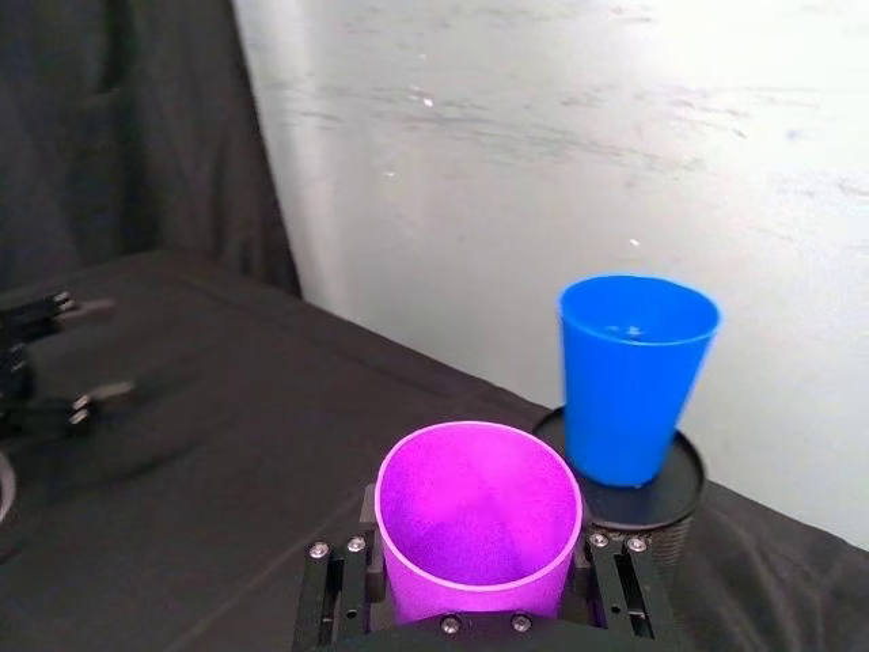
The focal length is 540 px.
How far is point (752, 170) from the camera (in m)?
0.53
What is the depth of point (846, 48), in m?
0.45
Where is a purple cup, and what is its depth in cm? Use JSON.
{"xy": [478, 503], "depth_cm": 16.2}
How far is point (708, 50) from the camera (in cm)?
51.6
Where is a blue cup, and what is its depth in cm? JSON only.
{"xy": [638, 329], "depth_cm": 25.8}
